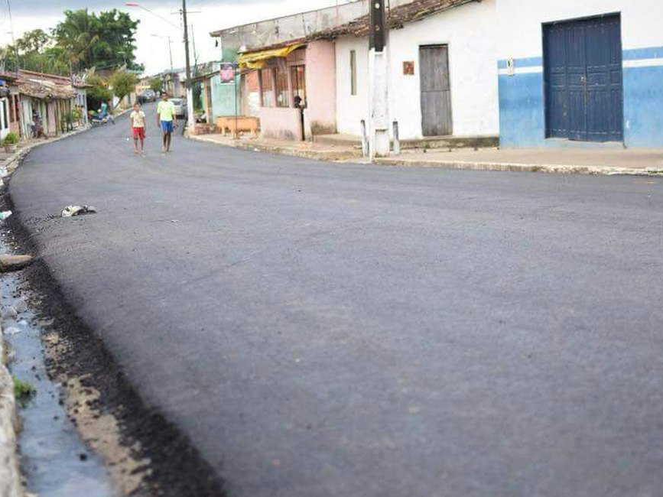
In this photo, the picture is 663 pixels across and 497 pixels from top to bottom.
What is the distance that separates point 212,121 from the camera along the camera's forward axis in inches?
2675

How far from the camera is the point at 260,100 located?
45243 millimetres

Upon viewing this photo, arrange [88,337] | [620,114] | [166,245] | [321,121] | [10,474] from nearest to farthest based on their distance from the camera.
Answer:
[10,474], [88,337], [166,245], [620,114], [321,121]

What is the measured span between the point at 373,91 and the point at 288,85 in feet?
48.0

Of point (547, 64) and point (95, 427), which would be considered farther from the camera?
point (547, 64)

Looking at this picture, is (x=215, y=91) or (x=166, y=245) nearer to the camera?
(x=166, y=245)

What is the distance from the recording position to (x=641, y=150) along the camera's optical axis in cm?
2053

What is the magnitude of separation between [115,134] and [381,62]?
3416 cm

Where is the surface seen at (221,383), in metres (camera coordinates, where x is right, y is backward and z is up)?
(-0.56, -5.70, -0.69)

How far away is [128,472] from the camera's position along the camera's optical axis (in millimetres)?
4855

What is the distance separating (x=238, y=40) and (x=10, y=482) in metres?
59.9

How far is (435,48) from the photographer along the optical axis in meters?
29.4

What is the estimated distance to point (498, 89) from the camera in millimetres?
25143

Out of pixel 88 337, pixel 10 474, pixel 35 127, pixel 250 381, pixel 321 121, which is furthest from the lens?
pixel 35 127

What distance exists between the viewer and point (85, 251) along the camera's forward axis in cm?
1134

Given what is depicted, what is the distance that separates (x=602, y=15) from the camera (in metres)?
21.6

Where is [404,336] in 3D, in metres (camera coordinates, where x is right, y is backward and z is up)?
(0.41, -6.26, -0.50)

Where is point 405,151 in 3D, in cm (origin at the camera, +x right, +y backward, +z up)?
(190, -2838, 249)

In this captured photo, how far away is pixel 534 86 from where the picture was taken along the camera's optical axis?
24132mm

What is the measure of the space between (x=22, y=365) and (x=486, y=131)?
23.0 metres

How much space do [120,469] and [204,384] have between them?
0.90 m

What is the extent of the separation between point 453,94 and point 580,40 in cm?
713

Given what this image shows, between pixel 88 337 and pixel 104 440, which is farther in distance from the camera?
pixel 88 337
